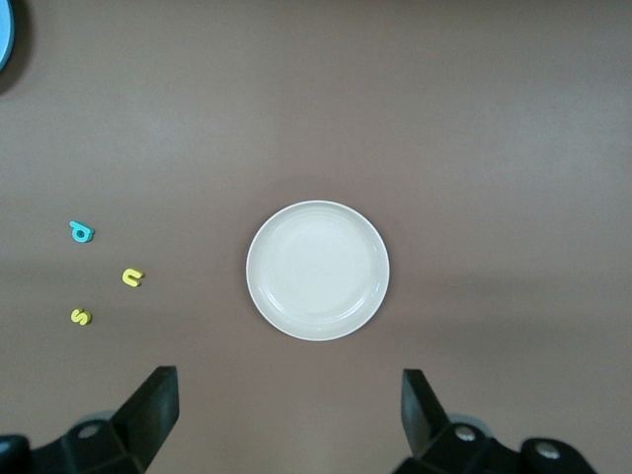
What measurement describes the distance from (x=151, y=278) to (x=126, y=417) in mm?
484

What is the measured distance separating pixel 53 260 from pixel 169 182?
21.3 cm

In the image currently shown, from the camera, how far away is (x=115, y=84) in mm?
526

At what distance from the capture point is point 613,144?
52.0 centimetres

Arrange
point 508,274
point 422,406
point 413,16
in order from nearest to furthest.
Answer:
1. point 422,406
2. point 413,16
3. point 508,274

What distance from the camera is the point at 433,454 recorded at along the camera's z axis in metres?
0.097

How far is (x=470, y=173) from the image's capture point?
530 millimetres

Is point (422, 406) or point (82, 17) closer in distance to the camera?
point (422, 406)

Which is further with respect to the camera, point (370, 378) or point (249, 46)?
point (370, 378)

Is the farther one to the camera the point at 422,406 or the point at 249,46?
the point at 249,46

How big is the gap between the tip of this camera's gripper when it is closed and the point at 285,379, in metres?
0.440

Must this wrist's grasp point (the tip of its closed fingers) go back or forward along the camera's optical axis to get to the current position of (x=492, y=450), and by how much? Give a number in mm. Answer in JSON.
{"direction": "back", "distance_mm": 63}

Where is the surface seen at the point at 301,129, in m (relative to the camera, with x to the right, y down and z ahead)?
(-0.023, -0.150, 0.528)

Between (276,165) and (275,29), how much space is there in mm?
182

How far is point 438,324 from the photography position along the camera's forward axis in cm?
55.7

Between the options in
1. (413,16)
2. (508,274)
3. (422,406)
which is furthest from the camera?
(508,274)

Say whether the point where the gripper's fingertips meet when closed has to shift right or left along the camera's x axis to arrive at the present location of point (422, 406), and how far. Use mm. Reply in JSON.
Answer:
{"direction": "right", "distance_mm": 43}

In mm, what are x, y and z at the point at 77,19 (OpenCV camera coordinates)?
(-329, -300, 518)

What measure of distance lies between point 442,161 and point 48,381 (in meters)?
0.677

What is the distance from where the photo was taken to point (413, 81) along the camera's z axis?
1.694 feet

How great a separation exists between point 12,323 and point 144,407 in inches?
24.22

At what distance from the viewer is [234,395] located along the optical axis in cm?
58.0

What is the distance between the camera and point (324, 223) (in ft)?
1.763

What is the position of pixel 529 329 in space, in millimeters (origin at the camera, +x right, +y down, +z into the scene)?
(308, 133, 554)

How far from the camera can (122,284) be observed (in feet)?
1.844

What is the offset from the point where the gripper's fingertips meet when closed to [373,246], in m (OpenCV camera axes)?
(0.088, -0.049, 0.369)

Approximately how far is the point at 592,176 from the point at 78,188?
2.383 ft
